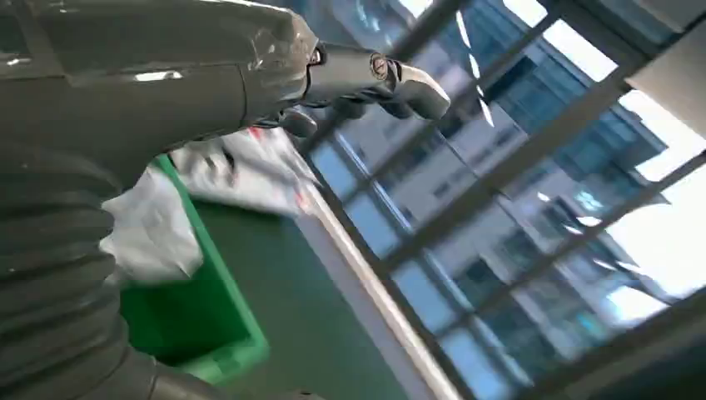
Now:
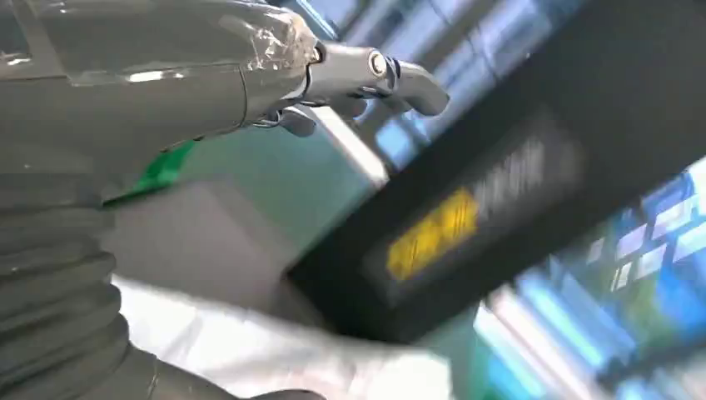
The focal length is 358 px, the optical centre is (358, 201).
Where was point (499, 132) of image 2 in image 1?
out of view
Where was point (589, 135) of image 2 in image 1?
out of view
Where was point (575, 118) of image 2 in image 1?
out of view
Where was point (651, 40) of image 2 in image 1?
out of view
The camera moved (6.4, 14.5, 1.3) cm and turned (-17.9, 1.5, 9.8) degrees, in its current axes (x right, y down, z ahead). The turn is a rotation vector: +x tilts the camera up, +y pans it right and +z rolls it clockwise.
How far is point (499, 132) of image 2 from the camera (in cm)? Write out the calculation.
Same point in image 1: out of view, so can't triangulate
Estimated depth ≈ 26.6 cm
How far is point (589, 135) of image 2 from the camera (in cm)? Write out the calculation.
Same point in image 1: out of view, so can't triangulate
Estimated depth ≈ 24.7 cm
